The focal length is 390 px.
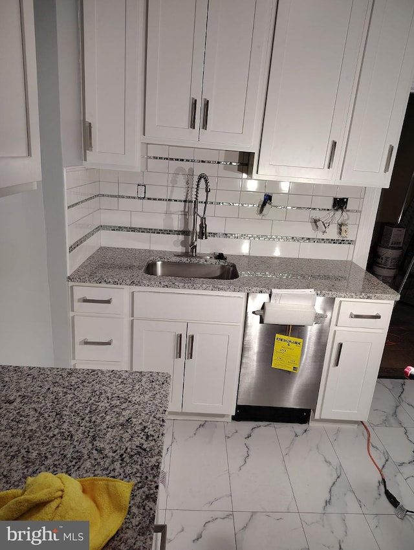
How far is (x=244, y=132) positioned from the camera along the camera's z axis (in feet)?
6.97

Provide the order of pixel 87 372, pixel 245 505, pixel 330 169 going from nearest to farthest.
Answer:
pixel 87 372 < pixel 245 505 < pixel 330 169

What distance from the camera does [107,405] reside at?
1028 mm

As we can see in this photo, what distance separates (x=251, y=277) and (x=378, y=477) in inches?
49.4

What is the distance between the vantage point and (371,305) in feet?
7.09

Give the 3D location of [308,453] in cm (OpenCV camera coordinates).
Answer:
(57, 100, 218)

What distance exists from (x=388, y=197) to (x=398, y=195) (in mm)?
125

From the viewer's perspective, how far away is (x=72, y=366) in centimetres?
222

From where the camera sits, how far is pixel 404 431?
2.44m

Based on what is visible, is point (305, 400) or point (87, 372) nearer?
point (87, 372)

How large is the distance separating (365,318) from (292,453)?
86 cm

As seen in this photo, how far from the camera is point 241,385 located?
2.27 metres

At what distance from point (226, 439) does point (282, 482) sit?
40 centimetres

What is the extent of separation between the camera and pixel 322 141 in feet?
7.12

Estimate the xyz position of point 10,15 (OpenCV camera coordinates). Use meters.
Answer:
(-0.39, -0.52, 0.78)

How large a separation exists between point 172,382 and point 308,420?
90cm

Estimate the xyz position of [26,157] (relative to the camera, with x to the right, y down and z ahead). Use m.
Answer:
(-0.41, -0.27, 0.88)

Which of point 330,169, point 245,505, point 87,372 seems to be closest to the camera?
point 87,372

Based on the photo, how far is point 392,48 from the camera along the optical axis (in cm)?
206

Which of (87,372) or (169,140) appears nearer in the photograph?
(87,372)

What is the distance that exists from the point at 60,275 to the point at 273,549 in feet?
5.26

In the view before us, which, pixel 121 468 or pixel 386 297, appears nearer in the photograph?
pixel 121 468

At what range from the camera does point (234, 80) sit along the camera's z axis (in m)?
2.04
